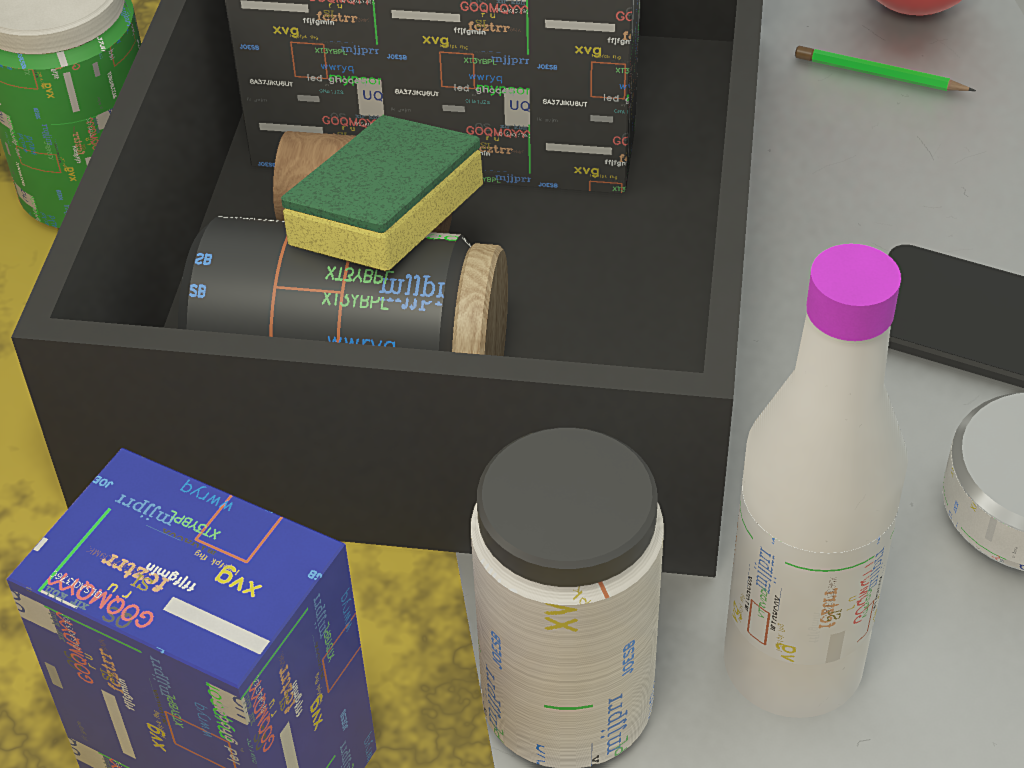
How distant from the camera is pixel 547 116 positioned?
0.95 m

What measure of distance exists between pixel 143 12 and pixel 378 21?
0.819ft

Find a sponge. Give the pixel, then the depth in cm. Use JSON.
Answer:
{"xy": [382, 192], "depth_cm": 81.1}

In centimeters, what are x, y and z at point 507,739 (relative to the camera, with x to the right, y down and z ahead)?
(-0.2, 14.6, 74.4)

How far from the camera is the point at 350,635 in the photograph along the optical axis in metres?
0.69

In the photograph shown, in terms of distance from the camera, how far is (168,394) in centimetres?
76.9

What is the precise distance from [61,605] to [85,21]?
1.175 feet

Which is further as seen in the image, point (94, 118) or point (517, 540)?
point (94, 118)

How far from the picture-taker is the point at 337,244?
0.81 m

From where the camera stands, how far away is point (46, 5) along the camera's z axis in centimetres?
89.1

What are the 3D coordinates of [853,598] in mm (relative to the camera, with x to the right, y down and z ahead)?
(133, 83, 704)

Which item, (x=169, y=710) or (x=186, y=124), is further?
(x=186, y=124)

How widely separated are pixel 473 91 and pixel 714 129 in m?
0.15

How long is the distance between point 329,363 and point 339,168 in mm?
127

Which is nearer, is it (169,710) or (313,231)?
(169,710)

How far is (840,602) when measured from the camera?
2.304ft

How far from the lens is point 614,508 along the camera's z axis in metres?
0.66

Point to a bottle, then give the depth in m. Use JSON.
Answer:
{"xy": [819, 499], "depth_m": 0.658}

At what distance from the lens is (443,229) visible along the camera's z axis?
945 millimetres
